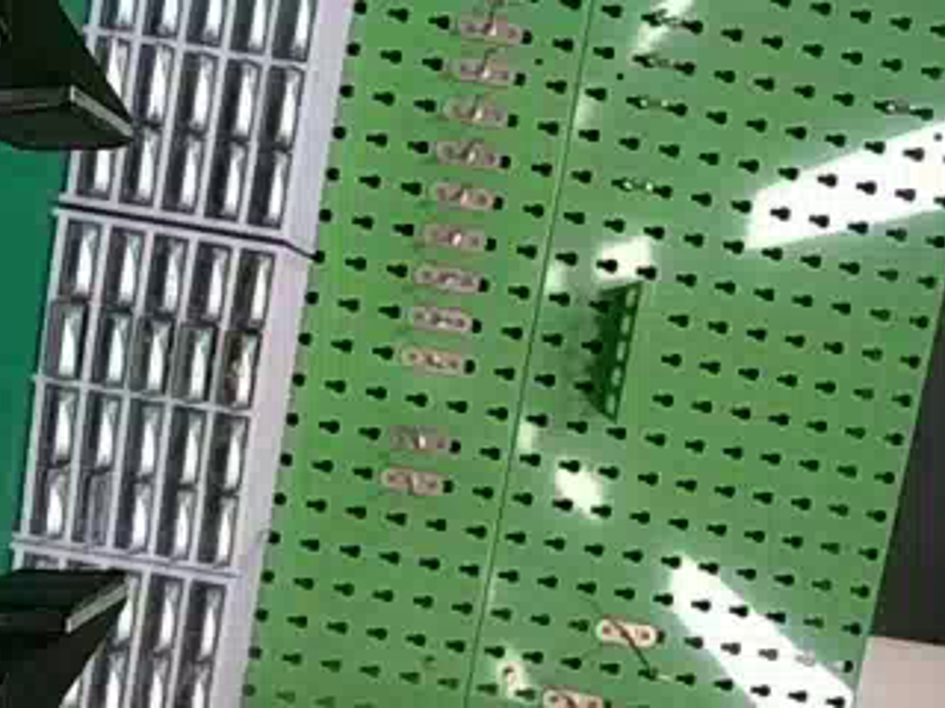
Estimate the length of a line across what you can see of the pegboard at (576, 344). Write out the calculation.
Real size ≈ 75.9 cm
Edges: (311, 304), (918, 397)
Size in the image = sqrt((918 - 311)^2 + (397 - 304)^2) = 614 px
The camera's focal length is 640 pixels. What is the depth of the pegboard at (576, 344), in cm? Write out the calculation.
Depth = focal length * real size / size in the image = 640 * 75.9 / 614 = 79.1 cm
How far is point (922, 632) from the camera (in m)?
0.88
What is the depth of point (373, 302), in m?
0.77
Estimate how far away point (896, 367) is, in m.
0.78
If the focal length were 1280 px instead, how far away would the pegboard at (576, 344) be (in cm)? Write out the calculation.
Depth = focal length * real size / size in the image = 1280 * 75.9 / 614 = 158.2 cm
